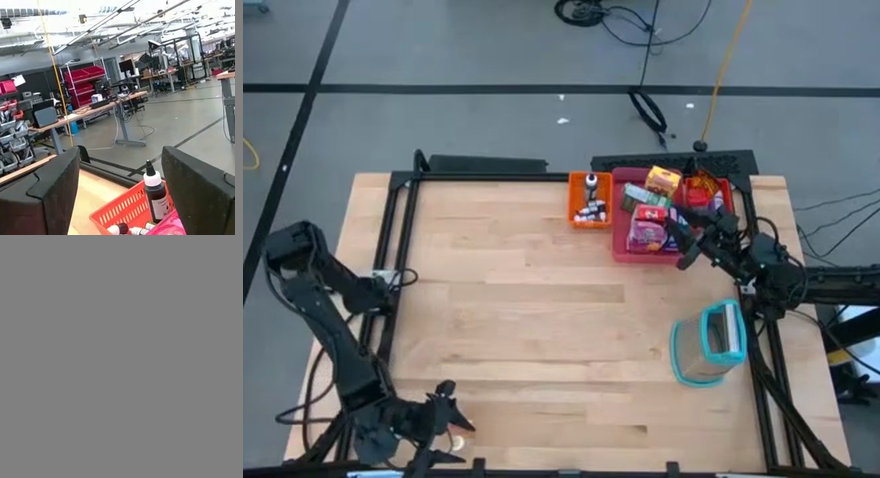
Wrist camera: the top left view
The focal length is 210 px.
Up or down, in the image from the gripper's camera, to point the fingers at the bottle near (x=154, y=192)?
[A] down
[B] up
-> A
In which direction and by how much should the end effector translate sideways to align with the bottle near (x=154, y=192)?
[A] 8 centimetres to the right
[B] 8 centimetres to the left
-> A
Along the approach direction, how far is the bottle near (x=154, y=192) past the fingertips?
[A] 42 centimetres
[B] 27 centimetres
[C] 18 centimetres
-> C
